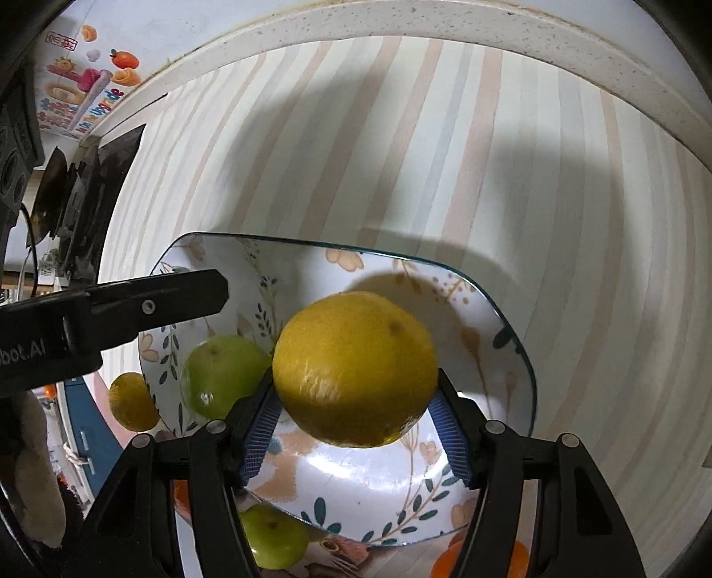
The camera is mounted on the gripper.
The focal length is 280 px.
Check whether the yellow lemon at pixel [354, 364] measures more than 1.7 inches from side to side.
Yes.
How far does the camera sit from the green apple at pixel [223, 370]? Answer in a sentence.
The camera depth at the green apple at pixel [223, 370] is 4.3 inches.
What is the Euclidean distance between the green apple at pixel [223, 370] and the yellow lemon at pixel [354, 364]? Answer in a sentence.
The Euclidean distance from the green apple at pixel [223, 370] to the yellow lemon at pixel [354, 364] measures 2.5 inches.
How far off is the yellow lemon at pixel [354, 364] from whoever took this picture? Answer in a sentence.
The camera is separated from the yellow lemon at pixel [354, 364] by 3.2 inches.
